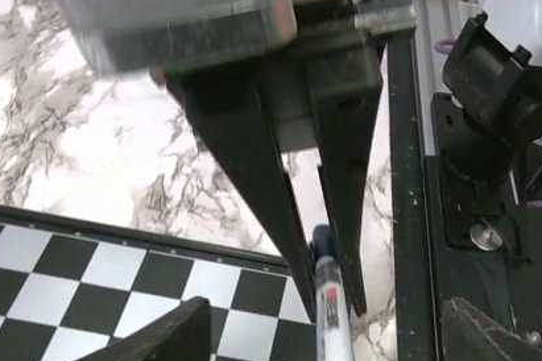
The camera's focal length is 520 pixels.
Input: Check the distance from my fingertips to the chessboard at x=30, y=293. Tell me briefly.
Output: That's about 0.298 metres.
